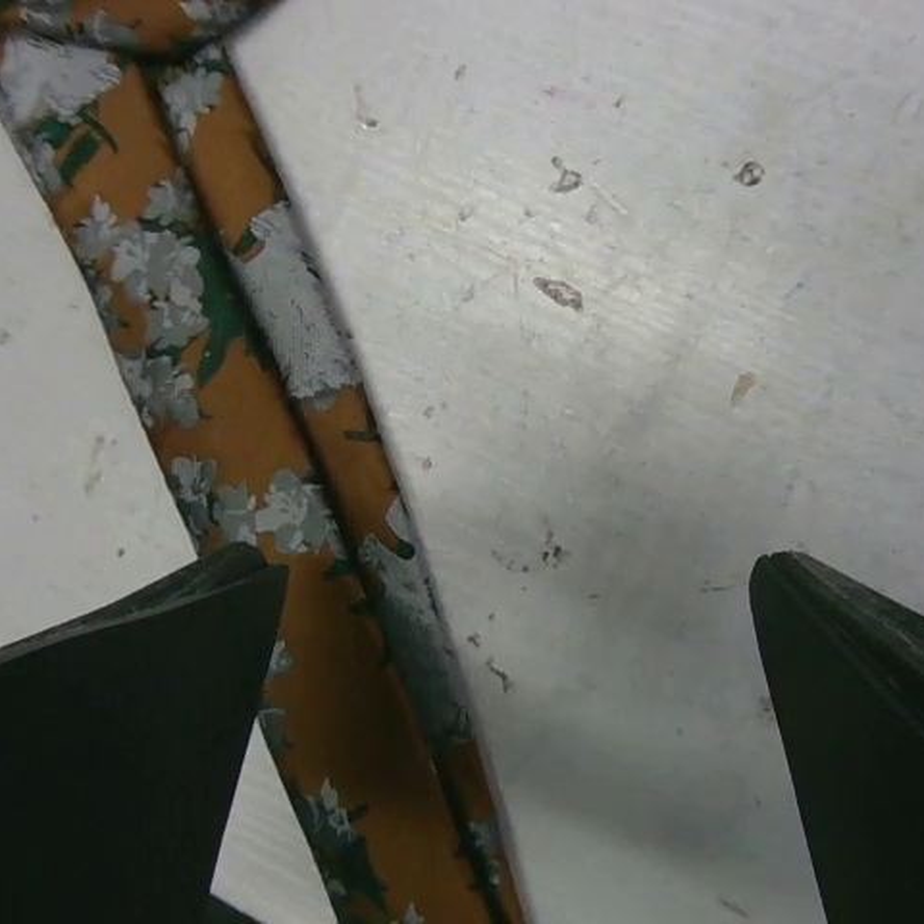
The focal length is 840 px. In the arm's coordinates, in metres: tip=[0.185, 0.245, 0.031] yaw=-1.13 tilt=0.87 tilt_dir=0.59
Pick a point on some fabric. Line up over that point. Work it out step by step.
Fabric: at (112, 87)
Spot straight below the gripper: (537, 545)
Error right in the image ≈ -0.092 m
Error up in the image ≈ 0.099 m
Image right, in the arm's axes = (cos(yaw), sin(yaw)) = (cos(-1.13), sin(-1.13)) = (0.427, -0.904)
Image up, in the arm's axes = (-sin(yaw), cos(yaw)) = (0.904, 0.427)
Move = error right × image right + error up × image up = -0.092 × (0.427, -0.904) + 0.099 × (0.904, 0.427) = (0.050, 0.125) m
New position = tip + move = (0.185, 0.245) + (0.050, 0.125) = (0.235, 0.370) m
Length of the move = √(0.050² + 0.125²) = 0.135 m
Already lined up (within 0.02 m)? 0.135 ≥ 0.02, so no
